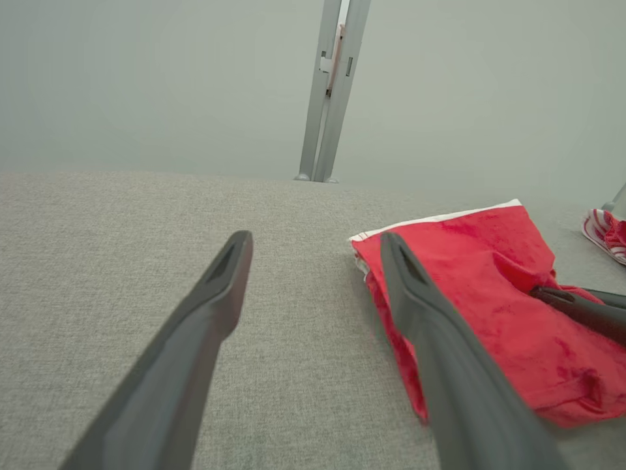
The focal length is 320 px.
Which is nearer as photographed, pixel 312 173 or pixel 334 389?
pixel 334 389

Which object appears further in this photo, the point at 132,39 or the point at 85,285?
the point at 132,39

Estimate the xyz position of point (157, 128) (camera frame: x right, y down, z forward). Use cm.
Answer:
(-31.7, -21.7, 62.9)

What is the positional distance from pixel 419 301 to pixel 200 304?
5.4 cm

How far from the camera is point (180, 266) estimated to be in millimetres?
249

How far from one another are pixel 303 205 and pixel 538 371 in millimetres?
256

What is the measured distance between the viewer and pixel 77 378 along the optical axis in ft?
0.561

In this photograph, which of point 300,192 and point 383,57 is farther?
point 383,57

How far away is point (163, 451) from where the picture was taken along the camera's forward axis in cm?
5.4

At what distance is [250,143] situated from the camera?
0.684m

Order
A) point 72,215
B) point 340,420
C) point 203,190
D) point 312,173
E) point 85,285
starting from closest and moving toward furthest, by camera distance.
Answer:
point 340,420
point 85,285
point 72,215
point 203,190
point 312,173

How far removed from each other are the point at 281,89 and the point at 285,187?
0.322 m

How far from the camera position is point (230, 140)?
67.1 centimetres

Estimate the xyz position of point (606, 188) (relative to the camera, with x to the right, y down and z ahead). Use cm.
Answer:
(89.6, -14.2, 94.5)

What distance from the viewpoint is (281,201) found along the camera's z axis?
1.195ft

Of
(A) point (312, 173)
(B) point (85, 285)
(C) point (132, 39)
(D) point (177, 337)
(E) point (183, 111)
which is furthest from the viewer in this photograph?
(A) point (312, 173)

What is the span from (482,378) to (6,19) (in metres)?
0.786

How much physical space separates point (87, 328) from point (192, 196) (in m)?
0.181

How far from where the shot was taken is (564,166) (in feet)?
2.845

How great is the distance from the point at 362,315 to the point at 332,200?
0.596 feet

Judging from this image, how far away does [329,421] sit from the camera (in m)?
0.179

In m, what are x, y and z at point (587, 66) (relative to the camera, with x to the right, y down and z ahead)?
(0.641, -0.391, 0.706)

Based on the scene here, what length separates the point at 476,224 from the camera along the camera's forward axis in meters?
0.266
